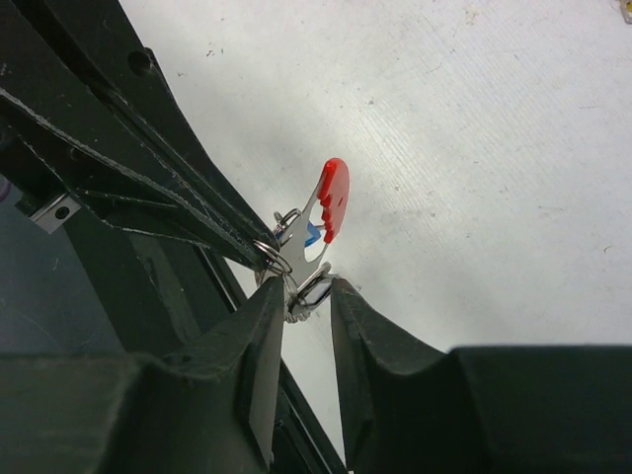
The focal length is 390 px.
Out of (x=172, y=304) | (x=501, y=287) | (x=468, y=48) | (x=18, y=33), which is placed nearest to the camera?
(x=18, y=33)

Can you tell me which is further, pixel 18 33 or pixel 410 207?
pixel 410 207

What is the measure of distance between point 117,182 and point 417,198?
11.49 inches

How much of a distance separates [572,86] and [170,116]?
37.9 cm

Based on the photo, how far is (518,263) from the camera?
0.356 m

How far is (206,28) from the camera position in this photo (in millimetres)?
450

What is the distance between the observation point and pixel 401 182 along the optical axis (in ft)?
1.265

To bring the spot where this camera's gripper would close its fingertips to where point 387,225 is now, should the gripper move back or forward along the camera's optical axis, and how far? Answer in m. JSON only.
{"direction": "forward", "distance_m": 0.236}

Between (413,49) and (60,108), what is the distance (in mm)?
364

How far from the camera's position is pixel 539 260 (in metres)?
0.352

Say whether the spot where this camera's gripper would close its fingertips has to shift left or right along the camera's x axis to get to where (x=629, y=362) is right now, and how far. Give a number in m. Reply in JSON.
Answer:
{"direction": "right", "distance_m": 0.030}

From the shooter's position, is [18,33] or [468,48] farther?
[468,48]

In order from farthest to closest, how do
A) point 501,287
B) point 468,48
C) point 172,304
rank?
point 172,304, point 468,48, point 501,287

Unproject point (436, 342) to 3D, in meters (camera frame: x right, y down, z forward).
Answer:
(0.116, 0.101, 0.367)

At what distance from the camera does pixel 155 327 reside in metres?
0.434

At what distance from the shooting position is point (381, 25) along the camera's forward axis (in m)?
0.403

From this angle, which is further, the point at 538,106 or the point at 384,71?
the point at 384,71

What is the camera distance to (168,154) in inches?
5.19

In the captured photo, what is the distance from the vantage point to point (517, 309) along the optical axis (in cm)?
35.3

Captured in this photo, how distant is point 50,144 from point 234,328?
101mm

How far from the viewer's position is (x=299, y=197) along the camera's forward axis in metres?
0.408

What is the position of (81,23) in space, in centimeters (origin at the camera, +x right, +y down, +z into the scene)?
(-7.0, -6.4, 11.5)

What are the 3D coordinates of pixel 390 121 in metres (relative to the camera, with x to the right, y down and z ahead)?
(0.077, -0.115, 0.393)

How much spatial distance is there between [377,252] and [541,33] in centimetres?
26.1

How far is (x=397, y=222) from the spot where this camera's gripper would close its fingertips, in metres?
0.251

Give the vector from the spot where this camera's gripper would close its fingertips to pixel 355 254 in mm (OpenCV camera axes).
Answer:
(44, 0, 241)

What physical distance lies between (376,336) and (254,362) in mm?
29
